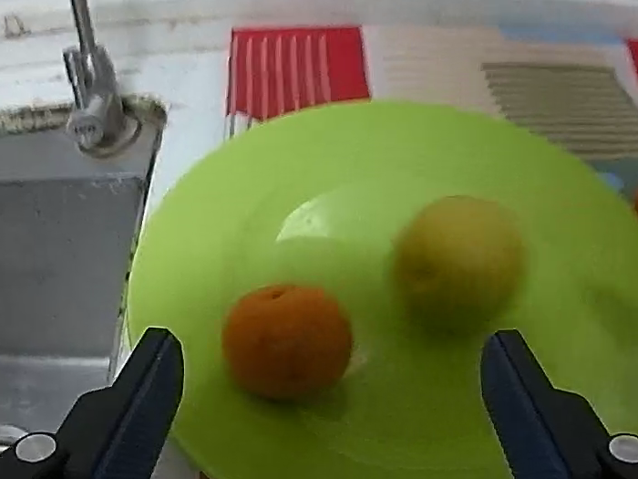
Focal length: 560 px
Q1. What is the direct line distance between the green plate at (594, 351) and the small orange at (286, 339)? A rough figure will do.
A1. About 12 cm.

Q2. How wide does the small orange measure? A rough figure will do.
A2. About 4 cm.

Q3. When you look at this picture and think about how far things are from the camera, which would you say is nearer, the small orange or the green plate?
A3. The small orange.

